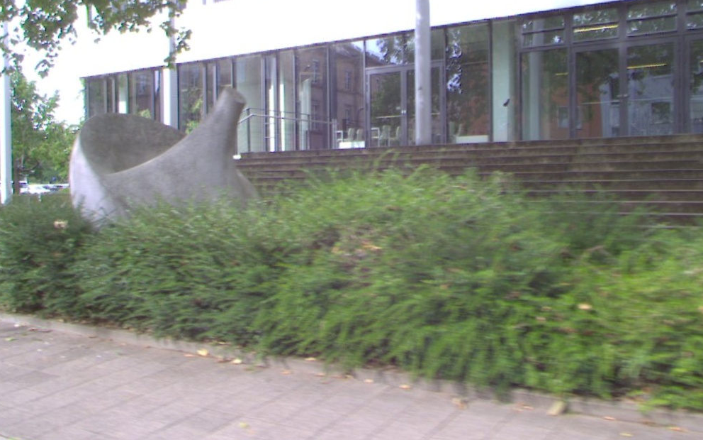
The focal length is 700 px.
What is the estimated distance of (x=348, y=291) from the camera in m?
5.11

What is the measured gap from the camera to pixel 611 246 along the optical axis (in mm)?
5355

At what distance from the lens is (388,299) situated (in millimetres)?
4730

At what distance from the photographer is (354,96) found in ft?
94.8

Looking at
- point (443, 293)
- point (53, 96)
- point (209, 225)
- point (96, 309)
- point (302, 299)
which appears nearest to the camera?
point (443, 293)

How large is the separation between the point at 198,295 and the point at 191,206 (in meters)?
1.46

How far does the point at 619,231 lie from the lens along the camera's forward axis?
18.1 ft

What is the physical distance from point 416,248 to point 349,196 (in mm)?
1663

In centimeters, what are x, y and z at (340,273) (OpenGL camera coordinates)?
(-9, -38, -517)

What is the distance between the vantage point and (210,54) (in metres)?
22.6

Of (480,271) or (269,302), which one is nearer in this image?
(480,271)

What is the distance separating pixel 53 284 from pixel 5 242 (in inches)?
28.2

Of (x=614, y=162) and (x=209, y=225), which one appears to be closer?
(x=209, y=225)

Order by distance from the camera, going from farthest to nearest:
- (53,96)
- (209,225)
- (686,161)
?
(53,96) → (686,161) → (209,225)

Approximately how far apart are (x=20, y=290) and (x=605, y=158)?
362 inches

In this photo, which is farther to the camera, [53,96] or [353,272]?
[53,96]

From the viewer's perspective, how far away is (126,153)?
27.9 feet

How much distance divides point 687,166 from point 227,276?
27.3 feet

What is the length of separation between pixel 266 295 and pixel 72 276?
2.38 meters

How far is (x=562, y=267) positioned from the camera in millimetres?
4824

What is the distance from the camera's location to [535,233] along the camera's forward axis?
4.60m

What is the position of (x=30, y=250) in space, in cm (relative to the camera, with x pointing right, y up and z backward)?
(-319, -29, -686)

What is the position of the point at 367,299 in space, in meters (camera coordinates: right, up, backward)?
(0.11, -0.53, -4.82)
